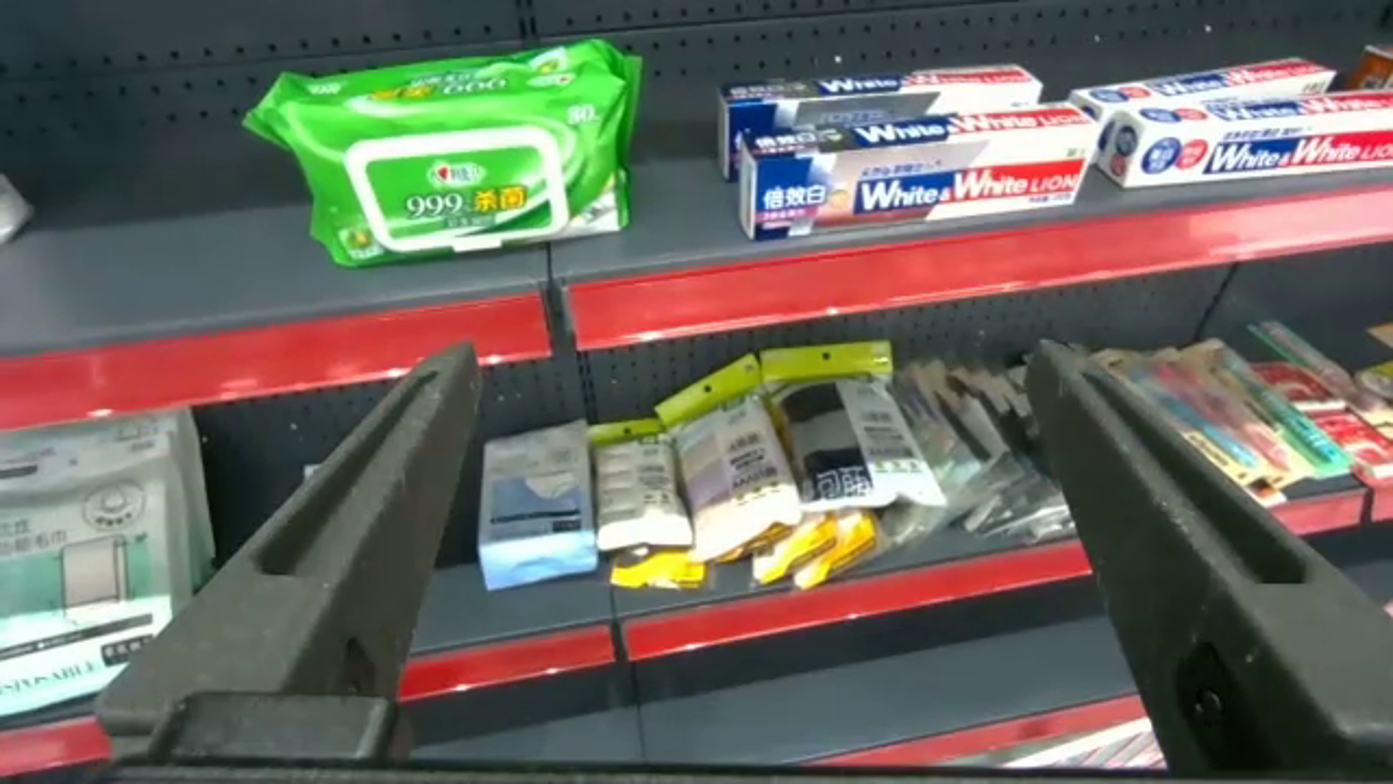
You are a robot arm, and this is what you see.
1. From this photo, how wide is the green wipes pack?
107 mm.
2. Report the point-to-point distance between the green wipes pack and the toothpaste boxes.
269 mm.
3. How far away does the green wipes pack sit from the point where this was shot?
385 mm.
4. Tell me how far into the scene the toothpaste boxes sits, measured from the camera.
429 mm.
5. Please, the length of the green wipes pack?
180 mm.
